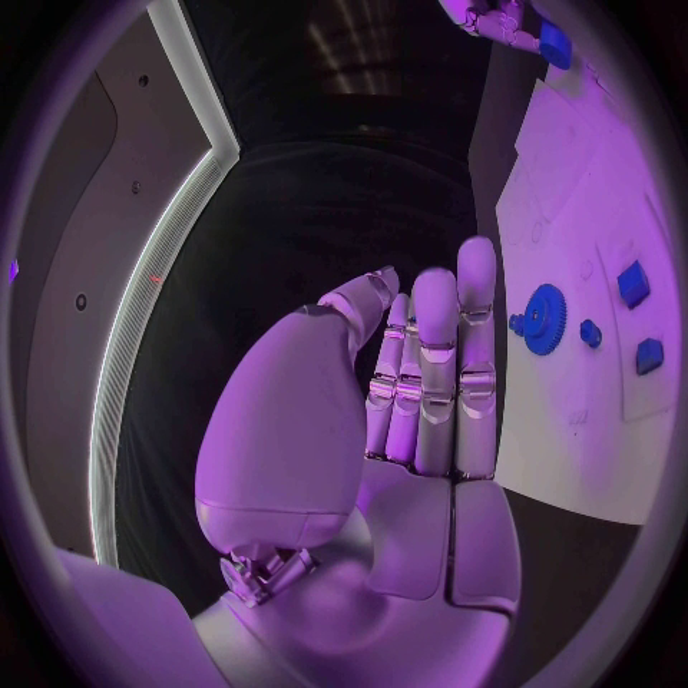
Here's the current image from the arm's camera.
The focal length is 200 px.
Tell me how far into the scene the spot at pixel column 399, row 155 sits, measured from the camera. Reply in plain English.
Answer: Estimated at 74.3 cm.
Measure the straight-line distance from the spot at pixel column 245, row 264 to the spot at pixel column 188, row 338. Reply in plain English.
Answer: It comes to 39.7 cm.
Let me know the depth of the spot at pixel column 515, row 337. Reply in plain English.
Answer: Approximately 21.6 cm.
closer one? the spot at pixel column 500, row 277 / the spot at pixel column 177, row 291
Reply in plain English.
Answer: The spot at pixel column 500, row 277 sits closer.
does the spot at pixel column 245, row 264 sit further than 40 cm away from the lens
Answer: yes
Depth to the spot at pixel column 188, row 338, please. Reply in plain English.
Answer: I'd estimate 73.6 cm.
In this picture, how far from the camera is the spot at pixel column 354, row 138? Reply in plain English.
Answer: 81.7 cm from the camera.
